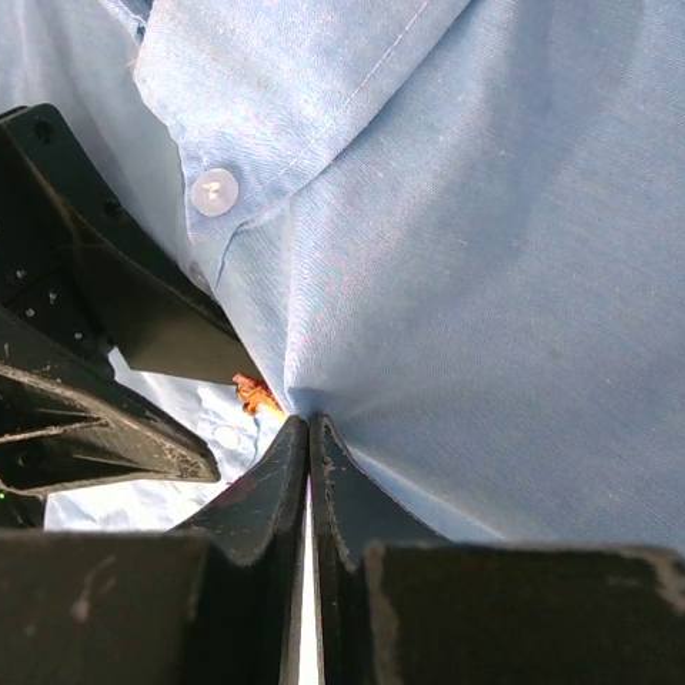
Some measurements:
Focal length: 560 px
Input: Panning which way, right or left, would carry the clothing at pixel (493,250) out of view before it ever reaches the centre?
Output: left
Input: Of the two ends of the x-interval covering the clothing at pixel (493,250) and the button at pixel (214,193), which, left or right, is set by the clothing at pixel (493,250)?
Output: right
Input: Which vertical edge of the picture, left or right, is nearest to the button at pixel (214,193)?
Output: left
